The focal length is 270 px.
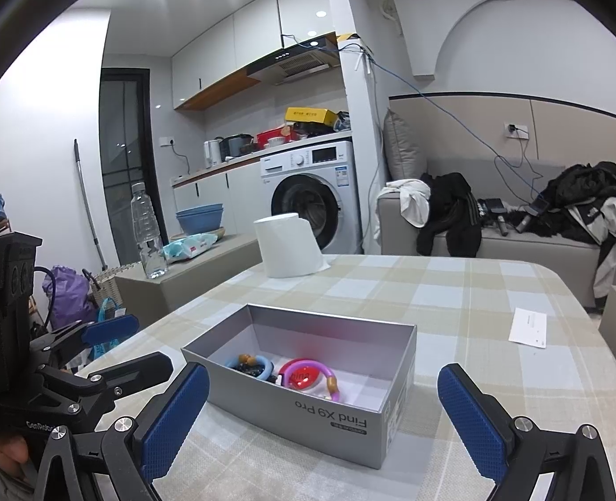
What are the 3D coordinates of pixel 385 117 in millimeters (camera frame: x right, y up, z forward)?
(409, 743, 1341)

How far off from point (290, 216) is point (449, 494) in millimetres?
517

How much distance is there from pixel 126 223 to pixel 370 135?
6.539ft

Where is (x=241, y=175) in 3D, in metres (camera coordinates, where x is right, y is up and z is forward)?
(-0.470, 0.543, 1.865)

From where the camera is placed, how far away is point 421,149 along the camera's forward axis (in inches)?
55.70

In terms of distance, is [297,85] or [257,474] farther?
[297,85]

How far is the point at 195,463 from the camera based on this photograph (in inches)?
5.99

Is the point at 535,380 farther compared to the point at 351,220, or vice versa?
the point at 351,220

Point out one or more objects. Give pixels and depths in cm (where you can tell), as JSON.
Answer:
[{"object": "grey open box", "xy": [317, 426], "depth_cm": 14.8}, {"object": "white paper roll", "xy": [291, 246], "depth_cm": 54.8}, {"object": "purple bracelet", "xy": [313, 372]}, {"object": "white card", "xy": [529, 327], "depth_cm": 24.4}]

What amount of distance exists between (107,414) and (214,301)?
0.297 metres

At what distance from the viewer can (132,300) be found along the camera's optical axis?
2.038 ft

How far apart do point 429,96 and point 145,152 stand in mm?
2291

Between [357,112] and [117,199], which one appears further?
[117,199]

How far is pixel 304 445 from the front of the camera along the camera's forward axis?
0.542 ft

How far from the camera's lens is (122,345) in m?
0.352

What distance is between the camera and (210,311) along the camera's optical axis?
1.438ft

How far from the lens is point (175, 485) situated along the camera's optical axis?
0.129m

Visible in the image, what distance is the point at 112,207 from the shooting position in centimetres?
182.7
